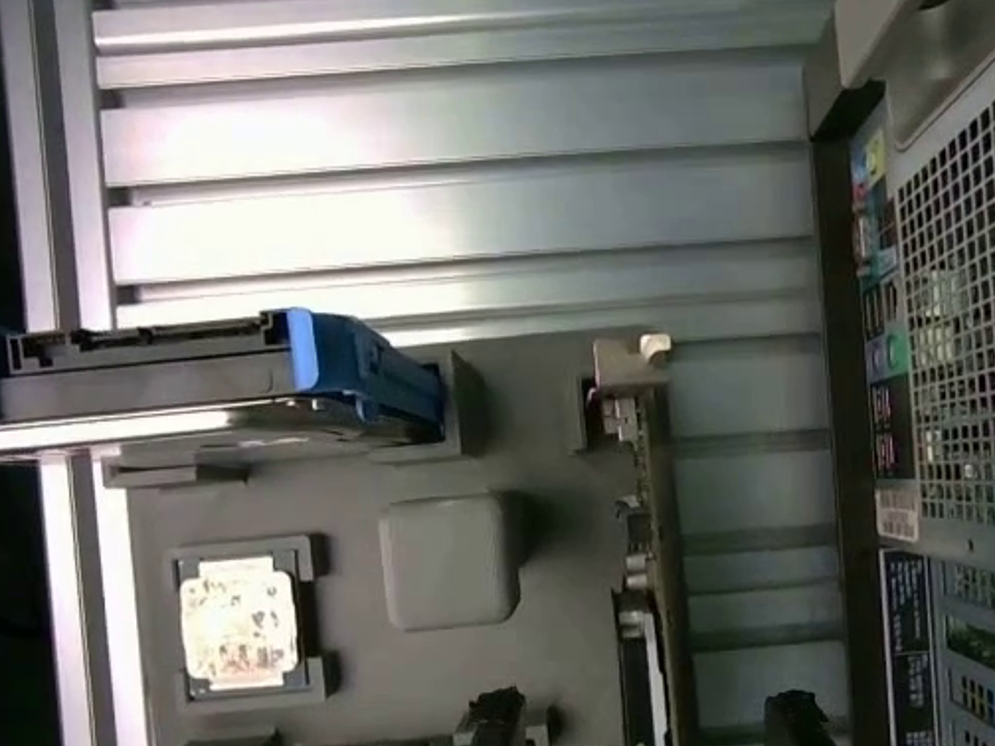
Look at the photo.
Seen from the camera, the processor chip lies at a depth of 29.5 cm.
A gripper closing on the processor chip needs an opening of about 4.3 cm.
